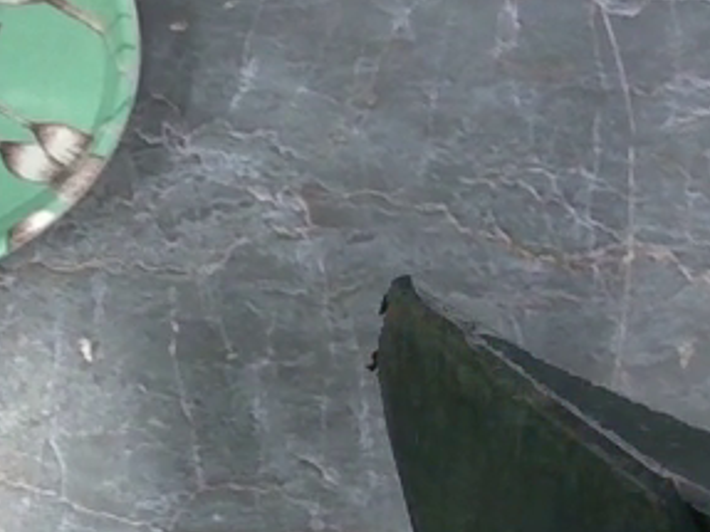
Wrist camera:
Could you estimate how far the point at 703,501 is from the camera in millimeters? Number only.
Answer:
86
Tell me how far into the scene the point at 416,45 sits, measured from the camera. (Unit: millimeters) Number only.
Answer:
233
Tell me the distance between the camera and the point at 327,8. (Unit: millimeters) Number only.
Answer:
234
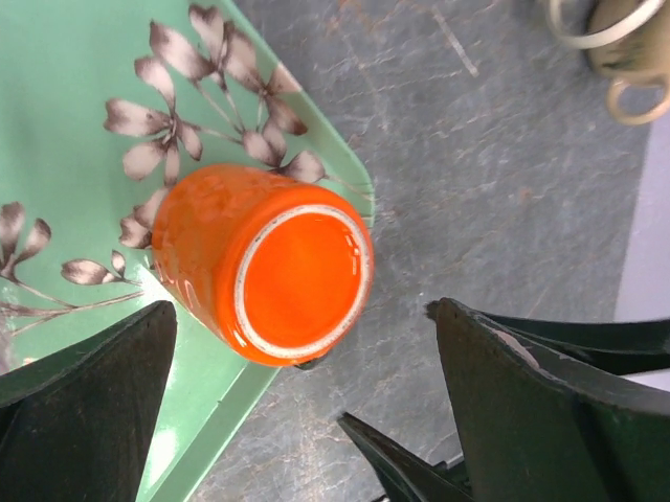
Could you estimate how far the point at 97,56 is from the camera in millimeters? Number only.
Answer:
201
Tell me how far into the scene the point at 398,64 sits, measured from the camera. (Unit: millimeters) Number only.
Answer:
313
Tell me the distance between the camera and the point at 408,73. (Unit: millimeters) Number only.
Answer:
321
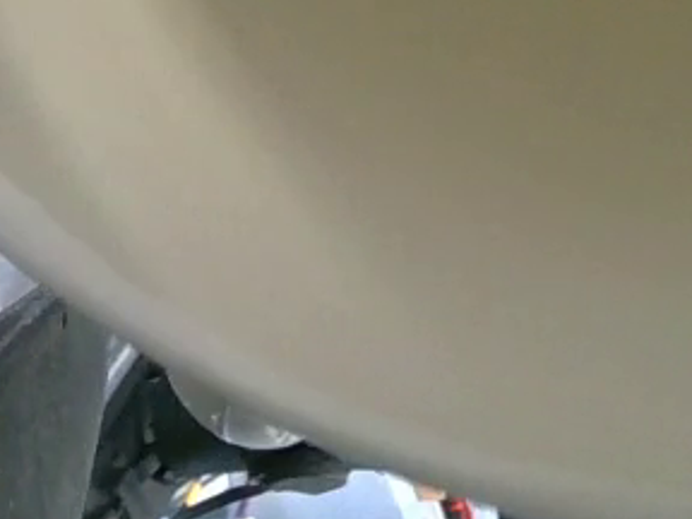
Could you estimate how far the point at 109,512 is from the camera in millimeters? Number only.
Answer:
533
Tell me how far into the scene the point at 320,486 sits, measured from the camera. (Unit: millimeters) Number only.
Answer:
525
Tell me the distance between the camera and the point at 104,152. (Unit: millimeters) Number only.
Answer:
61
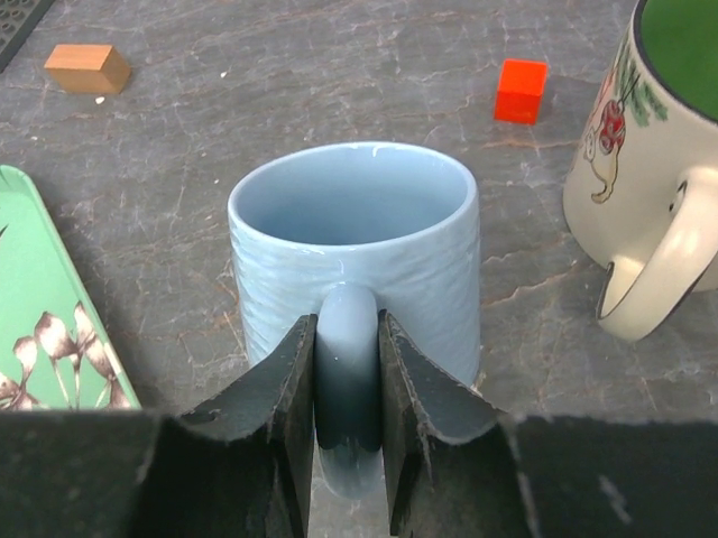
Could you estimate how far the point at 466,409 is from the camera in millimeters? Number only.
Answer:
78
Tell me how far into the scene the point at 309,168 sits, measured from the camera. (Unit: millimeters) Number only.
Answer:
186
Tell me the distance between the camera and the point at 486,152. (Unit: millimeters) Number only.
Answer:
292
